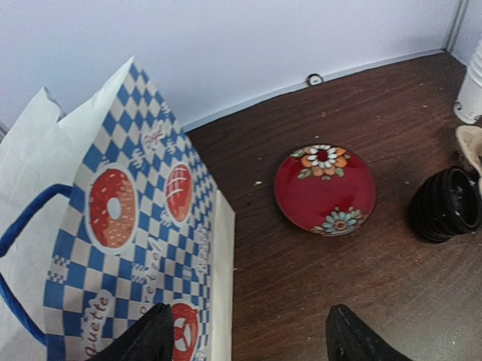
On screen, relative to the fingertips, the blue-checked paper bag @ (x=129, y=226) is higher.
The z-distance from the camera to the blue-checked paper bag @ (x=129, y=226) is 14.1cm.
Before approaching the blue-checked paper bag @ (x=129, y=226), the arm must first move 7.4cm to the left and 0.7cm up.
